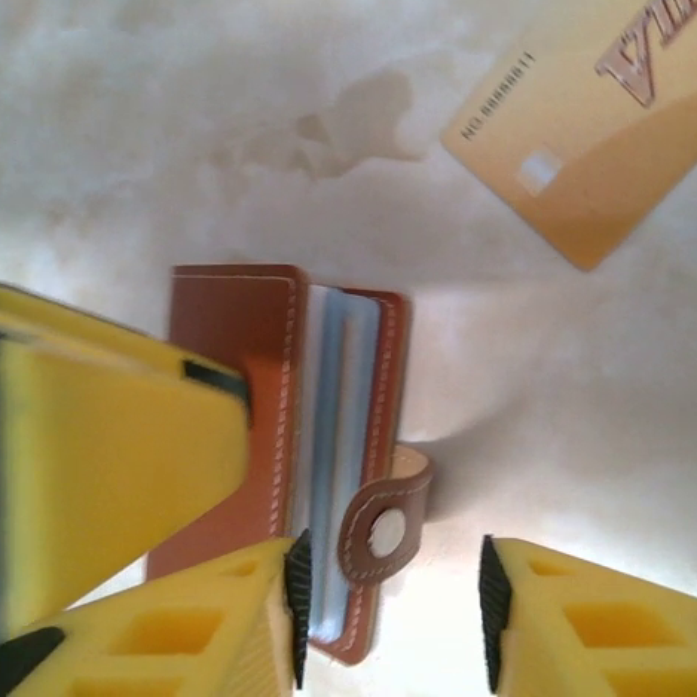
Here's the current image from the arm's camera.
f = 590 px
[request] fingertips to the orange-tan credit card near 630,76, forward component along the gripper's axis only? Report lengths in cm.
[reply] 7
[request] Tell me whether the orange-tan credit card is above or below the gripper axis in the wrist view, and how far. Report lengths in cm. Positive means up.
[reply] 7
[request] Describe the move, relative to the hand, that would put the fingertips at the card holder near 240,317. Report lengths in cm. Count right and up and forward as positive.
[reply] [-4, 2, 7]
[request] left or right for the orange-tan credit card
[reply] right
